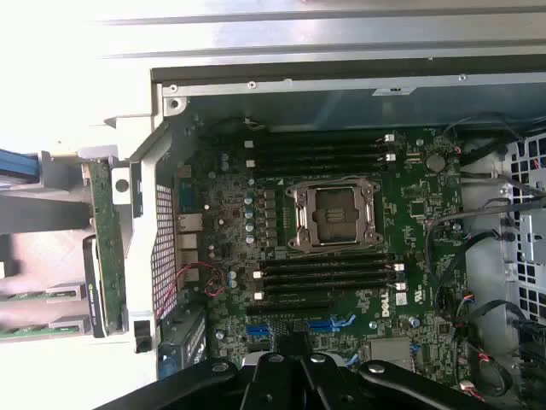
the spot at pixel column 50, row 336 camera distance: 348 millimeters
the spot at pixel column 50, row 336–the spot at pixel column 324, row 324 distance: 288 millimeters
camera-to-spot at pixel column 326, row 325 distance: 353 millimeters
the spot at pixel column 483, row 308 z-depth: 347 millimeters
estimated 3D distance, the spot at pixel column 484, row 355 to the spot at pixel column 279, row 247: 250 millimeters
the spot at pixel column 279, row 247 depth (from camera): 359 millimeters
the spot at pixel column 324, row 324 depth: 354 millimeters
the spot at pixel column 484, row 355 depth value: 358 millimeters
